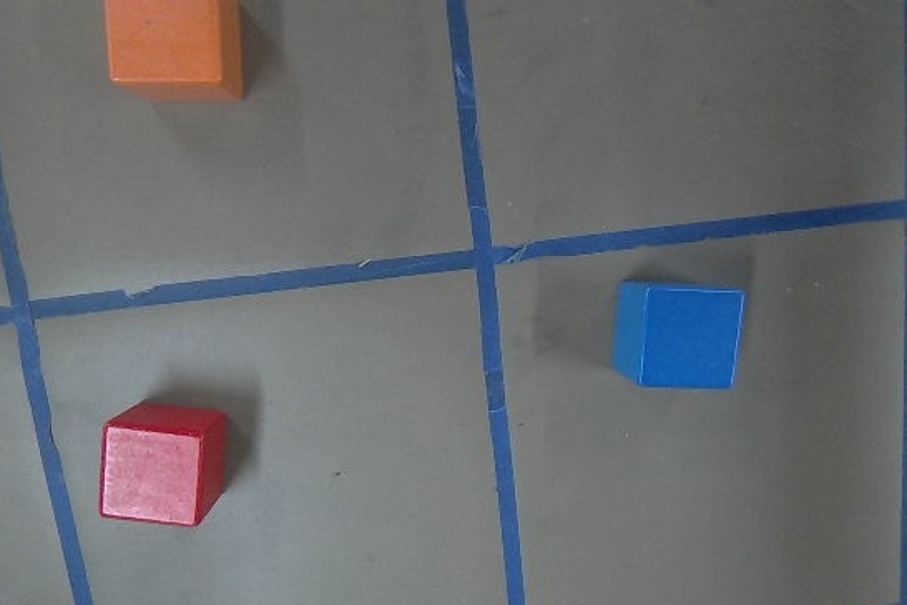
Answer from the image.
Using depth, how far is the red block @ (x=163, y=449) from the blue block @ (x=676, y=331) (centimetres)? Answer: 25.4 centimeters
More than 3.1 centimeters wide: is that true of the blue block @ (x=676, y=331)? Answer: yes
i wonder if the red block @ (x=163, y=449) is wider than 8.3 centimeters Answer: no
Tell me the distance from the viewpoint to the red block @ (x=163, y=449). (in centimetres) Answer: 37.2 centimeters
